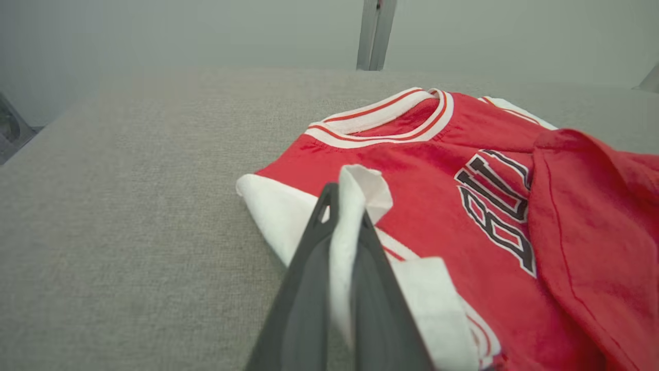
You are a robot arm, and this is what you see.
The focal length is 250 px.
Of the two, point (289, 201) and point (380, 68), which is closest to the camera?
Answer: point (289, 201)
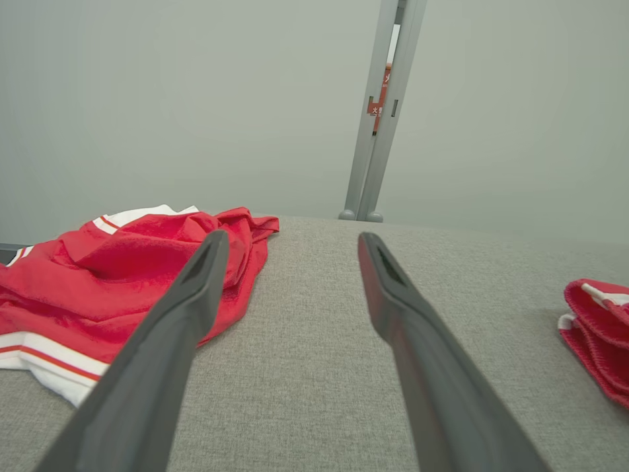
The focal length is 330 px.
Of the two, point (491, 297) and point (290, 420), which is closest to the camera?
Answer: point (290, 420)
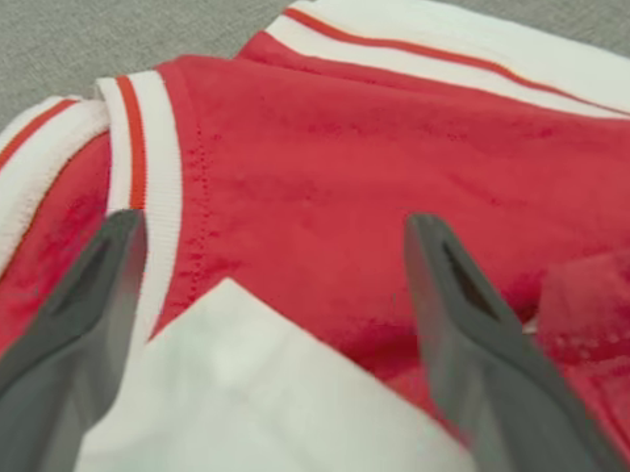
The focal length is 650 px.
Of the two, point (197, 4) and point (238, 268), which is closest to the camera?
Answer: point (238, 268)
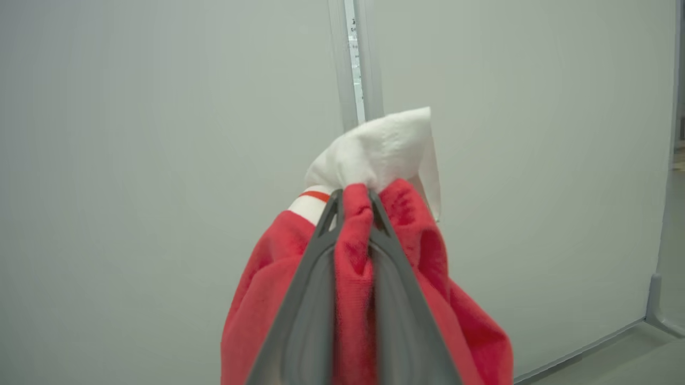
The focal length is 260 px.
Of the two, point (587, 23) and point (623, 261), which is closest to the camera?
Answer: point (587, 23)
